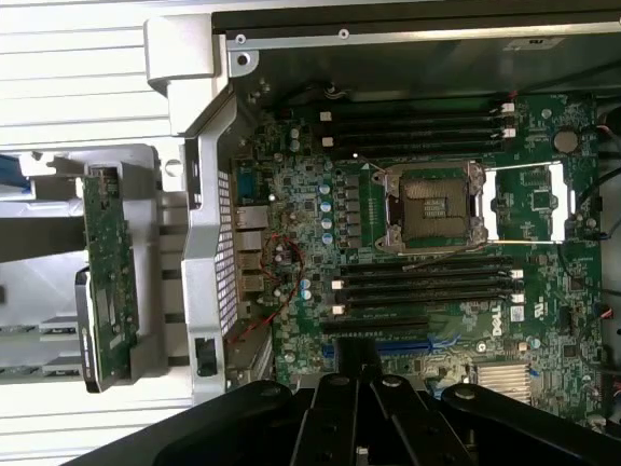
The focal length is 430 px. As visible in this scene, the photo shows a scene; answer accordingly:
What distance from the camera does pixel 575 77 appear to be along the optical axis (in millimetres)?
310

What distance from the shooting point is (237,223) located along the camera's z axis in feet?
1.091

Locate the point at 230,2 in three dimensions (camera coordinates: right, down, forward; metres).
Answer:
(-0.071, -0.203, 0.373)

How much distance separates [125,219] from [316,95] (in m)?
0.196

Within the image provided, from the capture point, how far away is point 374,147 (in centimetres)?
35.4

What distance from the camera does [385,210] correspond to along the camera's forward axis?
0.356m

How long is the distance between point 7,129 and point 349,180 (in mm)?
308

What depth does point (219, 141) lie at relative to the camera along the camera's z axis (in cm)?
22.6

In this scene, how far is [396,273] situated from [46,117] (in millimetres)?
337

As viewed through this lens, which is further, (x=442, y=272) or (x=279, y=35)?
(x=442, y=272)

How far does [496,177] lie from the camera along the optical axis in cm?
35.5

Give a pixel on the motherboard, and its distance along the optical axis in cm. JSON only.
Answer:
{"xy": [432, 219], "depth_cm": 35.6}

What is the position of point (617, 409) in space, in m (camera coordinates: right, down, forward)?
(0.271, 0.156, 0.362)

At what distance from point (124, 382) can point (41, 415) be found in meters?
0.118

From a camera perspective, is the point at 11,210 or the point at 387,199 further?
the point at 11,210

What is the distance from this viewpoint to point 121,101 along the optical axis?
1.241 feet

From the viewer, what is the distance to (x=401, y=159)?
1.166 feet

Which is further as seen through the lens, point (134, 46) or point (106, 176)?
point (134, 46)
